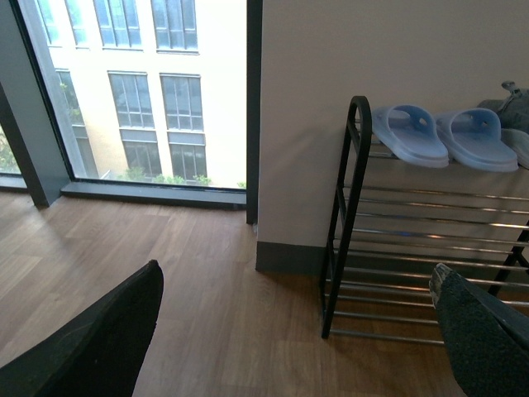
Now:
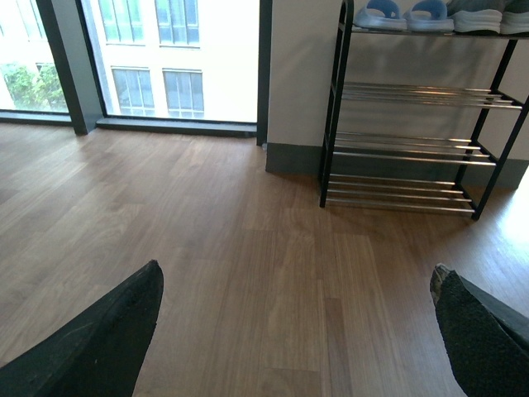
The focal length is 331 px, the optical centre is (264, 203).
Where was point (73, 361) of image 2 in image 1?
on the gripper
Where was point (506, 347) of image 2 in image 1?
on the gripper
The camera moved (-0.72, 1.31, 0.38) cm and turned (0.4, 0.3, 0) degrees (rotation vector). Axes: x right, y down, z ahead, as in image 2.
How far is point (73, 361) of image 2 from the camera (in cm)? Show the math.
In image 1: it moves with the camera, so can't triangulate
Depth by eye: about 6.1 cm
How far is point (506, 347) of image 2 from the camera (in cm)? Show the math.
In image 1: it moves with the camera, so can't triangulate
Depth by eye: about 7.0 cm
